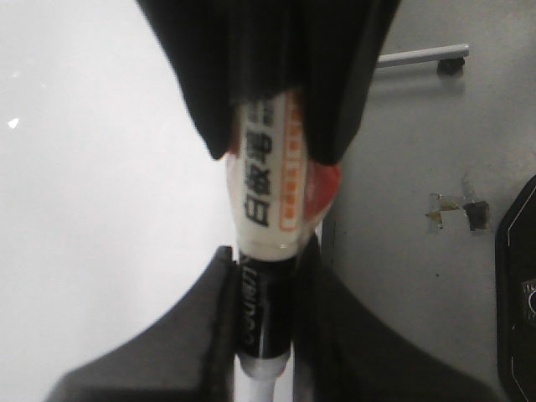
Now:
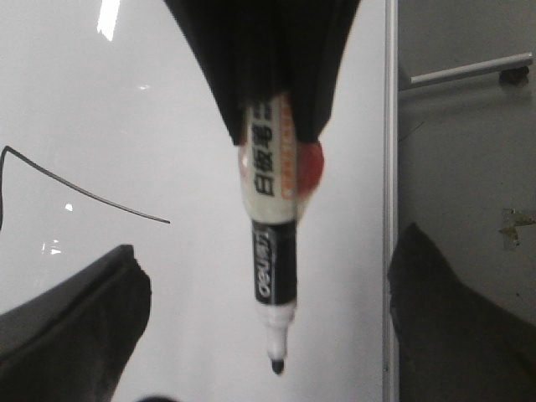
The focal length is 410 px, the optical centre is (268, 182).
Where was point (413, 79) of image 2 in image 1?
hidden
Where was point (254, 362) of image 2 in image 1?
hidden
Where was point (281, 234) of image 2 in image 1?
moved
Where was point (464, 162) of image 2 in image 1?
[398, 147]
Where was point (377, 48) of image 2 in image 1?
hidden
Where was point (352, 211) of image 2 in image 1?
hidden
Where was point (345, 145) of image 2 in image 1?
hidden
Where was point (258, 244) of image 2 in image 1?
moved
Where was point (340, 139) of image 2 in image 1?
hidden
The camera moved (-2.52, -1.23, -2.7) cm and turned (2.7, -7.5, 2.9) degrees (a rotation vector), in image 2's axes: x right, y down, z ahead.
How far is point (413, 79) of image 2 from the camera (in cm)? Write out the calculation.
In image 1: hidden, so can't triangulate
Depth ~ 115.9 cm
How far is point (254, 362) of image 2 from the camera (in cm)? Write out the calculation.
In image 1: hidden, so can't triangulate
Depth ~ 34.0 cm
